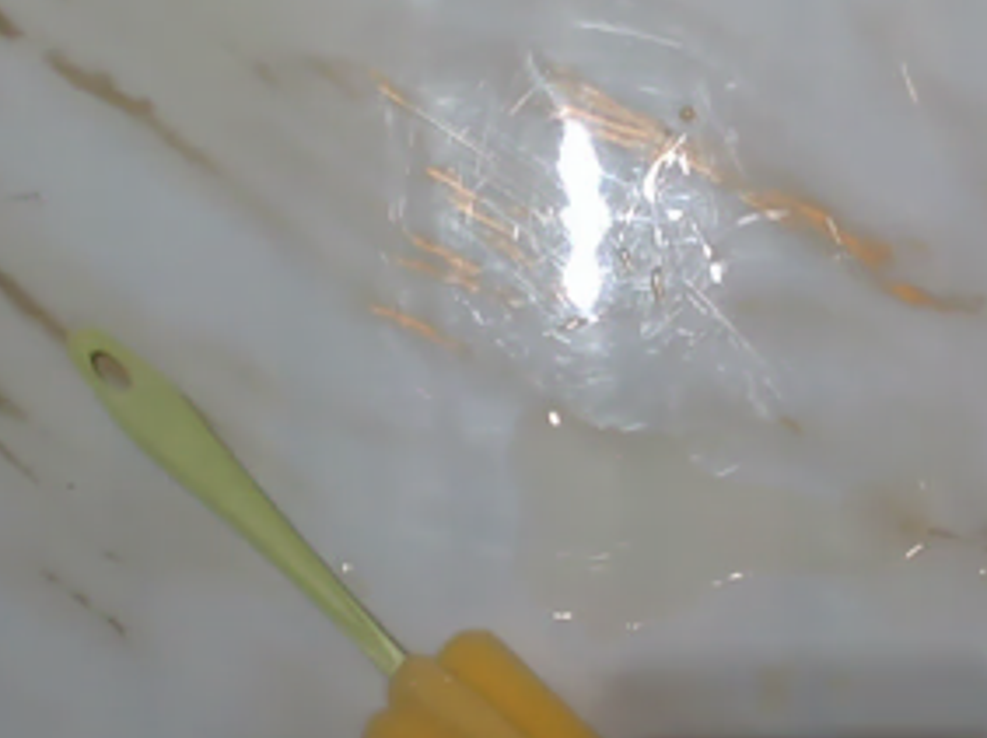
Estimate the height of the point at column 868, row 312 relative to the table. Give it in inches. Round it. 0
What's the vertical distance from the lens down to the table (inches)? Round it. 17
